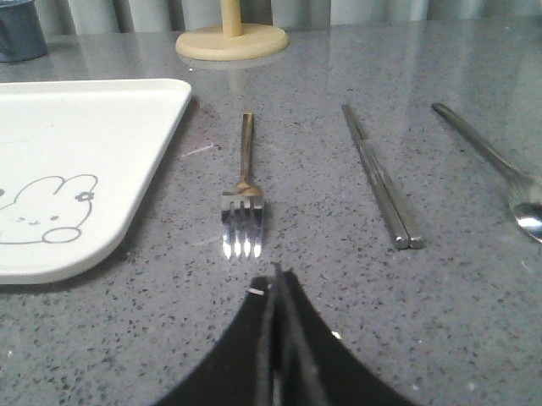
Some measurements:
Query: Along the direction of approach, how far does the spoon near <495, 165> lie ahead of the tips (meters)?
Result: 0.166 meters
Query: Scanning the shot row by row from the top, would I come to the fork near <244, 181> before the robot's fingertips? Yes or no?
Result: Yes
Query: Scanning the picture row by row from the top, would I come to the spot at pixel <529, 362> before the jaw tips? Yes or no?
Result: No
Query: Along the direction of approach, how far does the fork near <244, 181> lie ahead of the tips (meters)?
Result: 0.152 meters
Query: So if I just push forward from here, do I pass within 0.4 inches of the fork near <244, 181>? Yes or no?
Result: No
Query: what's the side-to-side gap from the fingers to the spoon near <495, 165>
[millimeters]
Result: 144 millimeters to the right
